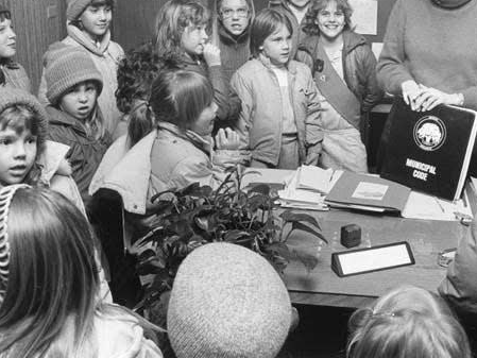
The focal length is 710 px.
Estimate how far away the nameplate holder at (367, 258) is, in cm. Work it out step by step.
Edges: (330, 266), (412, 252)
Real size ≈ 23.3 cm
Size in the image = √((412 − 330)² + (266 − 252)²) = 83 px
Depth = focal length × real size / size in the image = 710 × 23.3 / 83 = 199.3 cm
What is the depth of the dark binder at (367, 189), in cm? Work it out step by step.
Edges: (331, 187), (408, 198)
Real size ≈ 26.2 cm
Size in the image = √((408 − 331)² + (198 − 187)²) = 78 px
Depth = focal length × real size / size in the image = 710 × 26.2 / 78 = 238.5 cm
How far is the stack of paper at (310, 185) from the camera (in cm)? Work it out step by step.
Edges: (280, 205), (342, 172)
Real size ≈ 24.5 cm
Size in the image = √((342 − 280)² + (205 − 172)²) = 70 px
Depth = focal length × real size / size in the image = 710 × 24.5 / 70 = 248.5 cm
